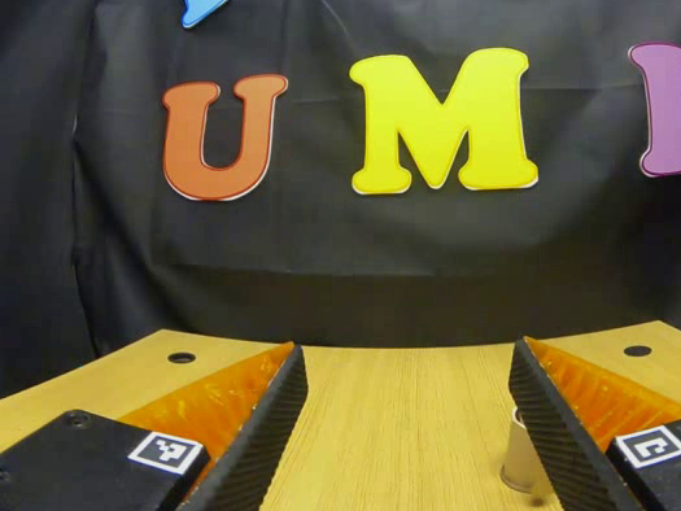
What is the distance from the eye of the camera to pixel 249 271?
0.90m

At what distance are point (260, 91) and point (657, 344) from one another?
99.7 cm

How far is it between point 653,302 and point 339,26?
3.210ft

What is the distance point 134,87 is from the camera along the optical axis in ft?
2.74

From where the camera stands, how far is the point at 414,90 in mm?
764

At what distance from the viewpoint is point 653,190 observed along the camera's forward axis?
0.64 metres

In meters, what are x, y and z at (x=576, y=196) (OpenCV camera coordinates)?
(0.452, -0.116, 0.698)

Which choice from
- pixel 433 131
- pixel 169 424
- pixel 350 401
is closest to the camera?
pixel 169 424

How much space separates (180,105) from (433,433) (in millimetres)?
902

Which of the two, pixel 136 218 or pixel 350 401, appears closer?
pixel 350 401

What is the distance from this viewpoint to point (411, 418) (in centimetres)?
50.0

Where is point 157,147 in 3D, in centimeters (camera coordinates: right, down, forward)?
(-45.0, -27.0, 90.3)

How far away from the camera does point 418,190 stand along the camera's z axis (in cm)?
79.7

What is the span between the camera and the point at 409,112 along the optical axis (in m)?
0.77

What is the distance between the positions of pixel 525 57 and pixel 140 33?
36.65 inches

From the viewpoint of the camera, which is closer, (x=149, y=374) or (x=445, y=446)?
(x=445, y=446)

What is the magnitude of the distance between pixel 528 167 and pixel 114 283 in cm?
99.4

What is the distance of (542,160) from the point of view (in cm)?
72.3

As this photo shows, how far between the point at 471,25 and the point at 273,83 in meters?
0.46

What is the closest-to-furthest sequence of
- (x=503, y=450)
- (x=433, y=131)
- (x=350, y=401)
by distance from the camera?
(x=503, y=450) < (x=350, y=401) < (x=433, y=131)

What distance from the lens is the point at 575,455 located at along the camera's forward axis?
0.08 meters

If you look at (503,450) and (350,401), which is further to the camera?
(350,401)

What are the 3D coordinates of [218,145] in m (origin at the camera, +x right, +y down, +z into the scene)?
(-0.282, -0.266, 0.880)
